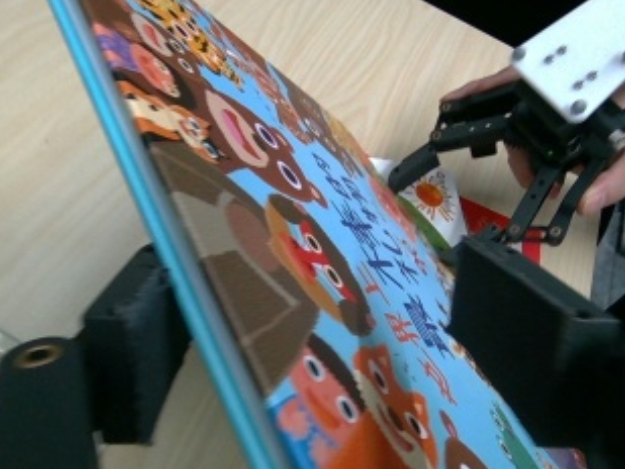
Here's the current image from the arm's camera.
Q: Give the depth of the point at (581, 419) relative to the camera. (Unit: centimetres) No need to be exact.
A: Around 8 cm.
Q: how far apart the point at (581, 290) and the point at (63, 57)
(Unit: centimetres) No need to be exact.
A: Around 46 cm.
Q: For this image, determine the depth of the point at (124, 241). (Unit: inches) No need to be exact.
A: Around 11 in.
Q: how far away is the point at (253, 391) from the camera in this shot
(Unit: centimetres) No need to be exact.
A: Around 7 cm.
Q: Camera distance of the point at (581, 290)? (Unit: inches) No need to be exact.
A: Around 14 in.
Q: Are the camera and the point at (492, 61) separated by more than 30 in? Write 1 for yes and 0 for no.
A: 0
